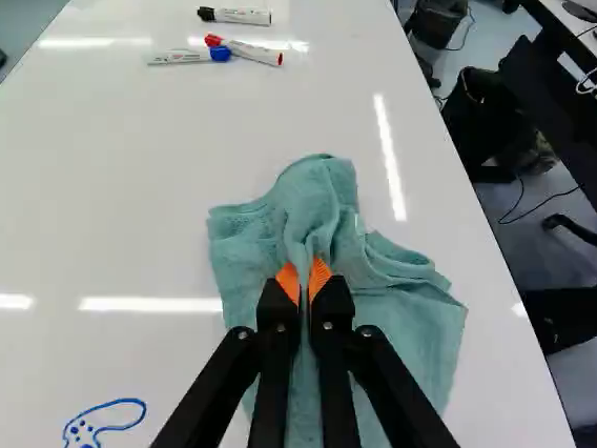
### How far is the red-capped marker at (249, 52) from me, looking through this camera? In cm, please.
The red-capped marker at (249, 52) sits about 36.4 centimetres away.

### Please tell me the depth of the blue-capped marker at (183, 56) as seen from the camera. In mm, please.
Close to 358 millimetres.

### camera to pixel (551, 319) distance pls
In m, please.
The camera is 0.738 metres from pixel (551, 319).

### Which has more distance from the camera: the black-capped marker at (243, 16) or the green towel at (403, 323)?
The black-capped marker is further away.

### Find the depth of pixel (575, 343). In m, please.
Close to 0.764 metres.

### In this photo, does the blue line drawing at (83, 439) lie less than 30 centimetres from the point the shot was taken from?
yes

